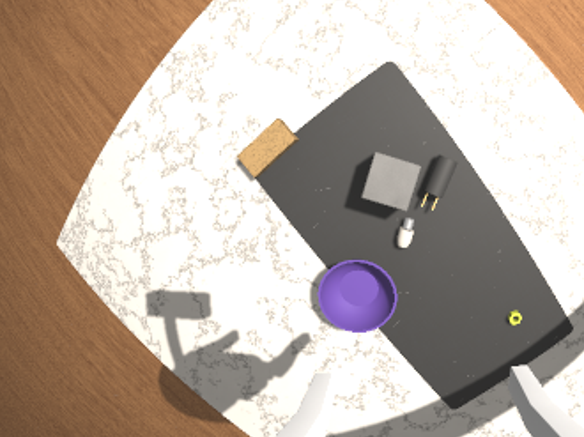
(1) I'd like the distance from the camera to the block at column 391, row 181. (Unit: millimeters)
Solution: 380 millimeters
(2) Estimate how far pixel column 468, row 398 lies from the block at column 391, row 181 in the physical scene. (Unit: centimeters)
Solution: 34.0 centimeters
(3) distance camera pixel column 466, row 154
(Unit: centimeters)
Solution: 40.1 centimeters
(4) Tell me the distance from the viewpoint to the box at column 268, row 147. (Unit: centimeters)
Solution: 43.6 centimeters
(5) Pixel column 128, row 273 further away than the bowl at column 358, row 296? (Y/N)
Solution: Y
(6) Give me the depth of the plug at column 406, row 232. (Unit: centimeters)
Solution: 41.8 centimeters
